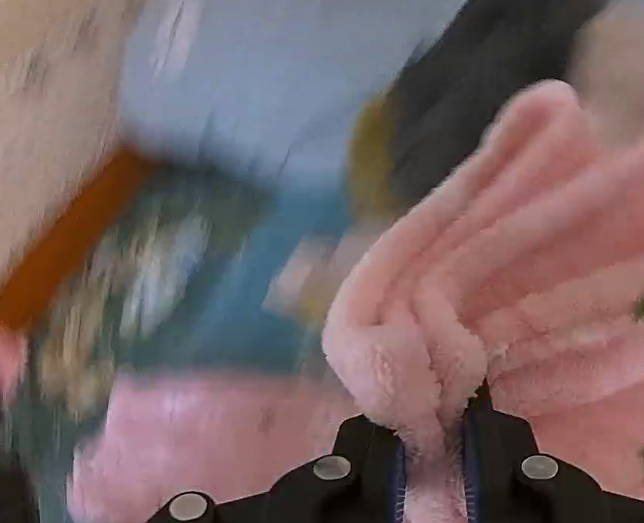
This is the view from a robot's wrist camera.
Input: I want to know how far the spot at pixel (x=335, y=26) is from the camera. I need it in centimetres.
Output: 71.4 cm
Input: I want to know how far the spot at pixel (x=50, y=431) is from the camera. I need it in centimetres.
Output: 60.4 cm
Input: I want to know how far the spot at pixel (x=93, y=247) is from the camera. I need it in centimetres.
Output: 97.6 cm
